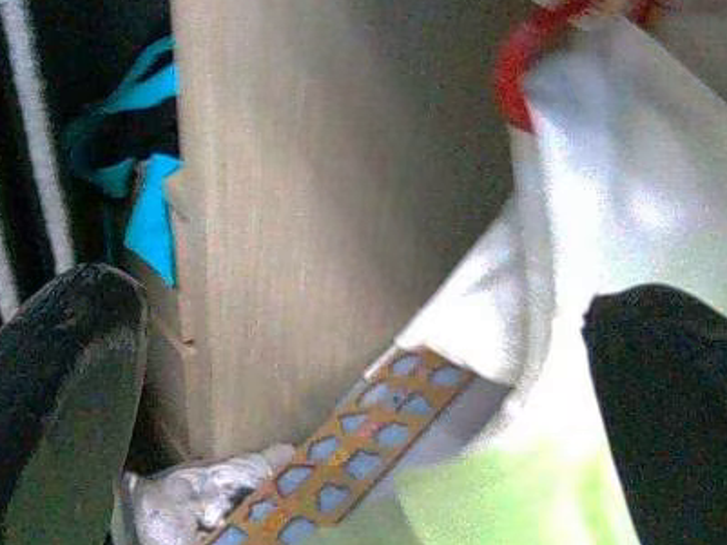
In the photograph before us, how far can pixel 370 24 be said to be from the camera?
1.609 feet

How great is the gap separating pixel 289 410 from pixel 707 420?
1.975 feet

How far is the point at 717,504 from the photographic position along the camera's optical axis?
75mm

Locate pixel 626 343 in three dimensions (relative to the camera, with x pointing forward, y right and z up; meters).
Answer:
(0.093, 0.032, -0.009)

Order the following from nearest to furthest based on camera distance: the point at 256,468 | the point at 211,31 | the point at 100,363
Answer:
1. the point at 100,363
2. the point at 211,31
3. the point at 256,468

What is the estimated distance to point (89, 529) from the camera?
0.076m

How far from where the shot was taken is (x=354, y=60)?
0.497 meters

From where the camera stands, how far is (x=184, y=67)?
1.405 ft

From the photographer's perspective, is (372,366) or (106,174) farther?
(372,366)

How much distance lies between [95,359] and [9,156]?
346 mm

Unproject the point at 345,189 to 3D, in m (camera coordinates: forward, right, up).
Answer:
(0.558, -0.014, 0.062)

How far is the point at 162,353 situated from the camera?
2.069 feet

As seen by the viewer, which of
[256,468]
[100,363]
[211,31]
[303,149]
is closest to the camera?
[100,363]

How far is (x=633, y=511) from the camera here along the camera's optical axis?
9.3 centimetres

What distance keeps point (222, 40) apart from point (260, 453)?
370 millimetres

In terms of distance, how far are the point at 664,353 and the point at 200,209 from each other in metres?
0.432

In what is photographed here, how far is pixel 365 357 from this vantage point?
691mm

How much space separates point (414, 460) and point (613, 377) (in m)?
0.484

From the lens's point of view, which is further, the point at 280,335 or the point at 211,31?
the point at 280,335

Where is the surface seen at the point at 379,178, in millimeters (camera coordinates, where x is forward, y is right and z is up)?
(576, 12, 72)

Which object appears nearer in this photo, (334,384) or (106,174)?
(106,174)

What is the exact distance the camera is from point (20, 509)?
0.060m

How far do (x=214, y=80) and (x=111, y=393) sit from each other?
0.386m
